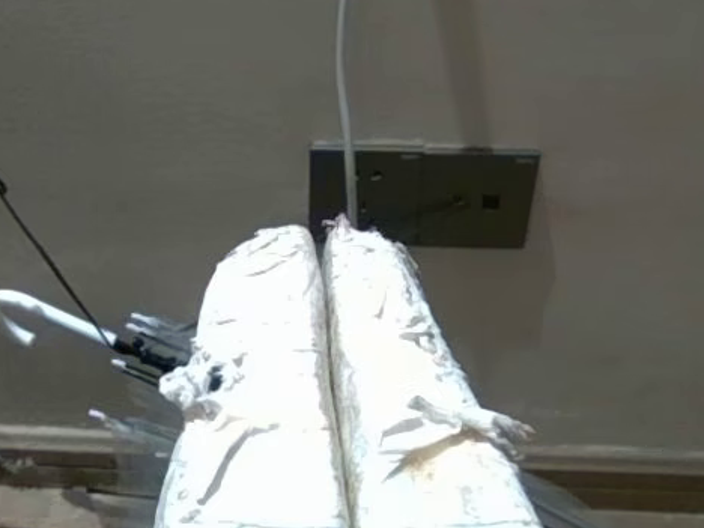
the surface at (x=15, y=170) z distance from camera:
31 inches
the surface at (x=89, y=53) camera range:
28 inches
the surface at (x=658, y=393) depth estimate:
37 inches
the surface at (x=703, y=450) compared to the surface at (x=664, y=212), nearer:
the surface at (x=664, y=212)
